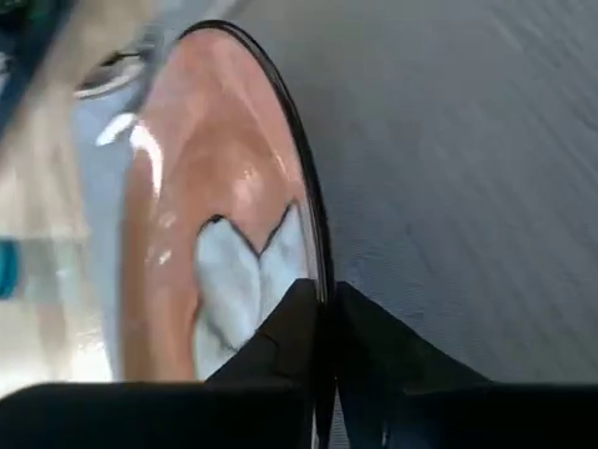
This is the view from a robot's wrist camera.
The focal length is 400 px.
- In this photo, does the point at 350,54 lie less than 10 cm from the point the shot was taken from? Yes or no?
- no
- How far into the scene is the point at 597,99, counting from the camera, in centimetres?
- 11.9 cm
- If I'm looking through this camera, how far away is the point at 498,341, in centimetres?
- 12.6 cm
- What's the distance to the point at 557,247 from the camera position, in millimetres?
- 120 mm
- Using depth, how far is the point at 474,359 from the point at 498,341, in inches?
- 0.4 in
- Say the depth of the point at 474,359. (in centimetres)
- 13.2 cm
